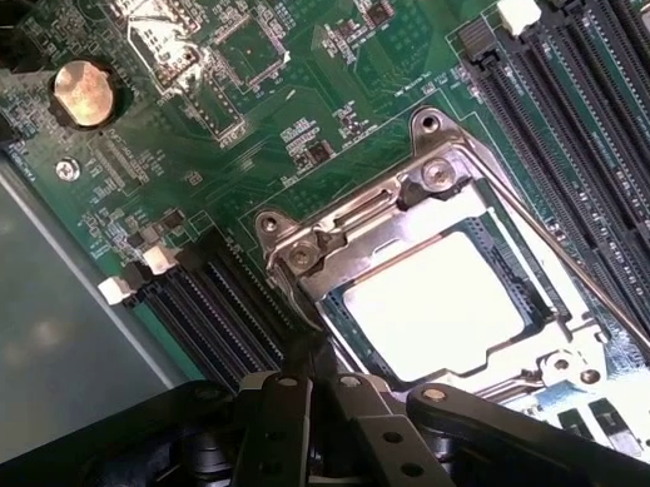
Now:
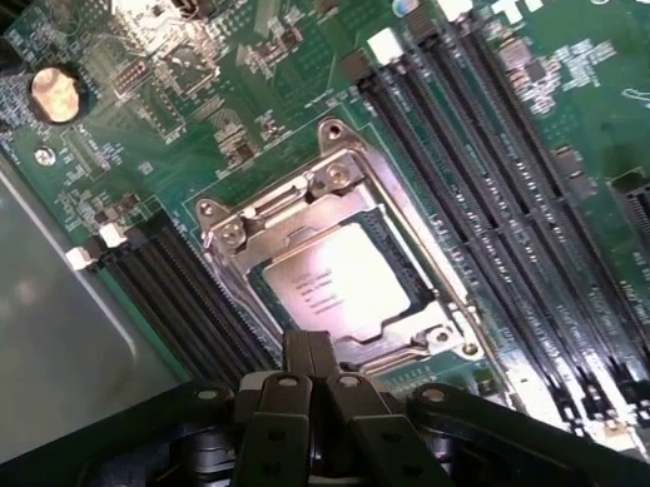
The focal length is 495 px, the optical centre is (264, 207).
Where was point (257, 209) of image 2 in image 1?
[336, 221]
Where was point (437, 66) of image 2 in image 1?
[567, 38]
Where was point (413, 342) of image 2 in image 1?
[524, 372]
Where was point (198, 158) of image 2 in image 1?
[259, 163]
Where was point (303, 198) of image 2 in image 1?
[395, 205]
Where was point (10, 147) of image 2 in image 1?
[23, 160]
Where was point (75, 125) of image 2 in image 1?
[106, 130]
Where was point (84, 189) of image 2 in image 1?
[115, 207]
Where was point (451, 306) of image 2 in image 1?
[572, 326]
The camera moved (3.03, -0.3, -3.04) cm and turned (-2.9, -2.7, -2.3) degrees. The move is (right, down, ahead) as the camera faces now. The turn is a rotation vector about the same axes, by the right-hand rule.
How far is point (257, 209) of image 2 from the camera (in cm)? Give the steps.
In image 1: (336, 221)
Lens distortion: small
With the camera's turn undone = (336, 221) rotated by (2.9, 2.7, 2.3) degrees = (360, 199)
Parallax in x = 360 − 257 = 103 px
Pixels from centre = 360 − 264 = 96 px
Depth = (focal length × move right − pixels from centre × move ahead) ÷ parallax = (495 × 3.03 − 96 × (-3.04)) ÷ 103 = (1499.85 − (-291.84)) ÷ 103 = 1791.69 ÷ 103 = 17.4 cm
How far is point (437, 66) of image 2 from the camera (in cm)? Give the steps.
In image 1: (567, 38)
Lens distortion: small
With the camera's turn undone = (567, 38) rotated by (2.9, 2.7, 2.3) degrees = (614, 17)
Parallax in x = 614 − 437 = 177 px
Pixels from centre = 614 − 264 = 350 px
Depth = (focal length × move right − pixels from centre × move ahead) ÷ parallax = (495 × 3.03 − 350 × (-3.04)) ÷ 177 = (1499.85 − (-1064)) ÷ 177 = 2563.85 ÷ 177 = 14.5 cm
